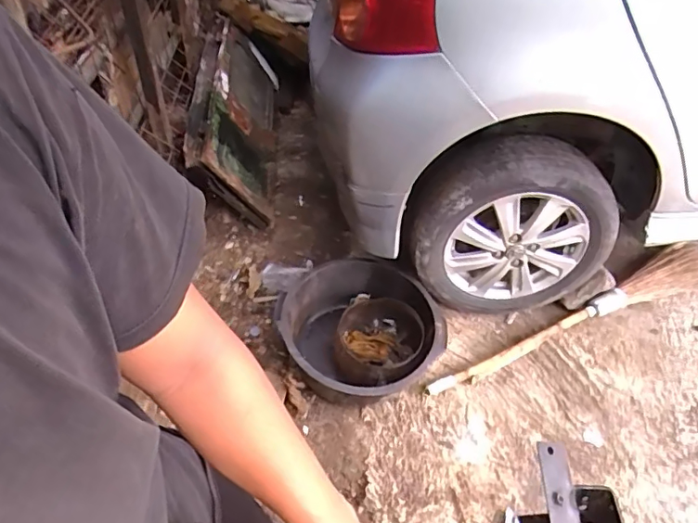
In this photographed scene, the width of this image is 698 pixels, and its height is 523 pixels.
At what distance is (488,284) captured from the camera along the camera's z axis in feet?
5.012

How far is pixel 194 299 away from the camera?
0.391 metres

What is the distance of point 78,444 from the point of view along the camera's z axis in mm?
264

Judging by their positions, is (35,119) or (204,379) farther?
(204,379)

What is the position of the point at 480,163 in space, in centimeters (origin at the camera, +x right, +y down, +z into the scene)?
(32.1, -24.0, 127.0)

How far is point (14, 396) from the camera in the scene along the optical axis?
22.1 cm

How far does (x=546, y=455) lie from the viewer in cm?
54.1

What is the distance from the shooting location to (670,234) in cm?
137.6

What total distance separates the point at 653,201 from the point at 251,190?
1180 mm

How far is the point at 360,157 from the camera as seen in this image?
4.232 ft

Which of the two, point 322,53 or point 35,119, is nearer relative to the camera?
point 35,119

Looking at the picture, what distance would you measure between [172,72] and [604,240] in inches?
58.71

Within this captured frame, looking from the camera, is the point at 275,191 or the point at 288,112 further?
the point at 288,112

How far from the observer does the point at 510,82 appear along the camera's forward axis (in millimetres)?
1260

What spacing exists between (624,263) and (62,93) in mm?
1788

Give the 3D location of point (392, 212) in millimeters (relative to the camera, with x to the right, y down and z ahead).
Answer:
(111, -125, 1339)

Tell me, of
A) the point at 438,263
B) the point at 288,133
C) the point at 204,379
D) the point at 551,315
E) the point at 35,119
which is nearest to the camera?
the point at 35,119

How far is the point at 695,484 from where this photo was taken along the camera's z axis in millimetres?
1267

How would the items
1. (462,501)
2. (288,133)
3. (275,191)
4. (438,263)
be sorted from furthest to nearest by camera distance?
(288,133) > (275,191) > (438,263) > (462,501)

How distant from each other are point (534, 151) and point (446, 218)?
0.873ft

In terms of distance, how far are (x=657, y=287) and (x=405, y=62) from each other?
1057 mm

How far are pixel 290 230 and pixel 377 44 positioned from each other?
0.795 m

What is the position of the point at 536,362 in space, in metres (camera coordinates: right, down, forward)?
(0.547, 0.294, 1.528)
